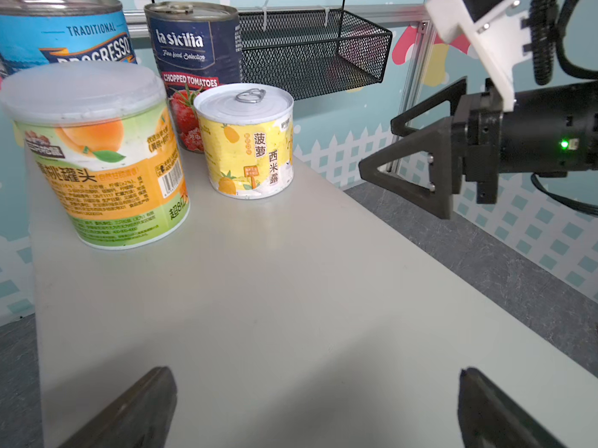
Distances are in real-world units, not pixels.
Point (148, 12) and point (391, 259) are twenty-five centimetres apart.
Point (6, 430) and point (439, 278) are sixty centimetres apart.
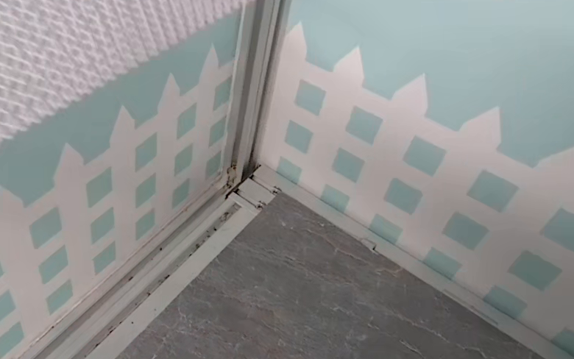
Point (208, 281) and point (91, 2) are thirty-nine centimetres apart.
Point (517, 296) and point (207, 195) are thirty-two centimetres apart.
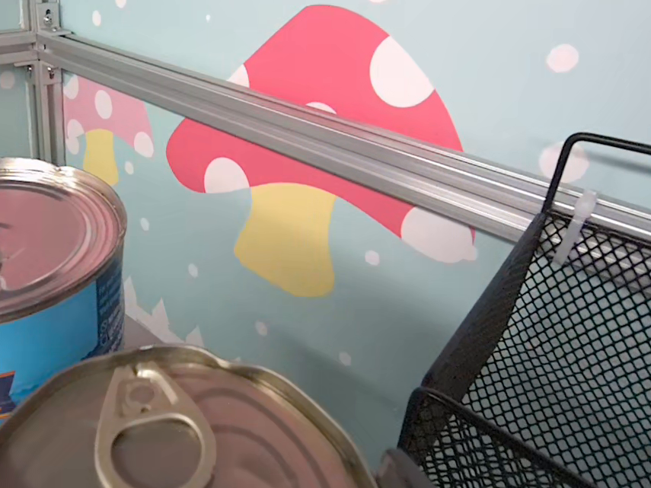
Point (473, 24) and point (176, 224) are thirty-three centimetres apart.
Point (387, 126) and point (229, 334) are twenty-seven centimetres apart.
